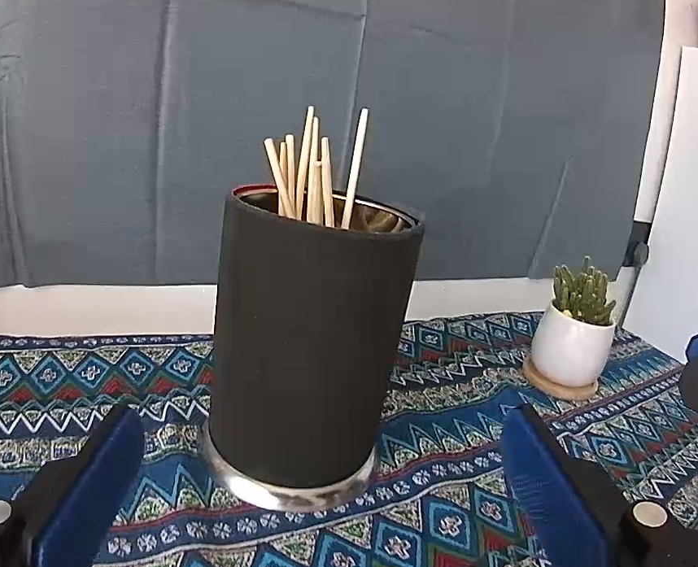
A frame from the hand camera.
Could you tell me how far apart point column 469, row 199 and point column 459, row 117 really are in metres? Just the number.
0.110
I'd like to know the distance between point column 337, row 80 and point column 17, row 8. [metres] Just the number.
0.336
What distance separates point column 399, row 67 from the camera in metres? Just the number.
0.523
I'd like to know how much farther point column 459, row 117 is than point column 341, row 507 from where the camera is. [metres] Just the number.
0.302
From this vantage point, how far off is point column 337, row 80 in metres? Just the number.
0.499
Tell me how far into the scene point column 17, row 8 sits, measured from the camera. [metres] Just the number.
0.337
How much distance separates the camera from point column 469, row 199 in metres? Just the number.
0.632
